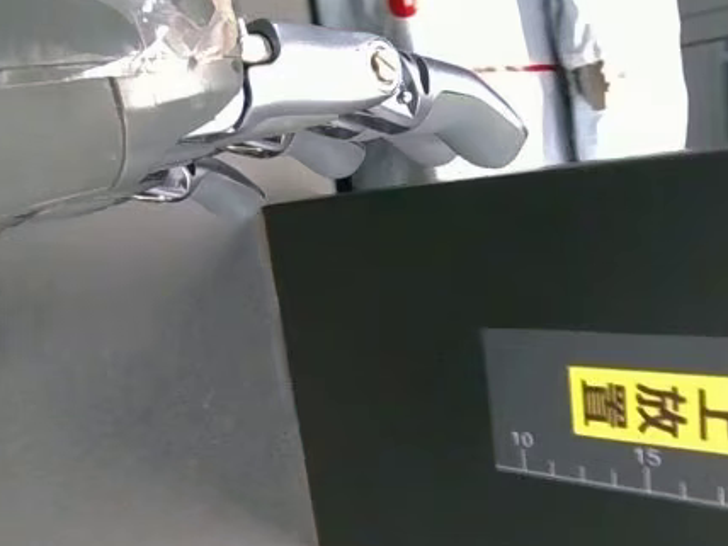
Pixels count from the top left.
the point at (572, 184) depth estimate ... 20.8 cm
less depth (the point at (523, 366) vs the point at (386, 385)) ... The point at (523, 366)
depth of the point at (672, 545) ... 20.8 cm
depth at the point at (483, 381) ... 23.8 cm
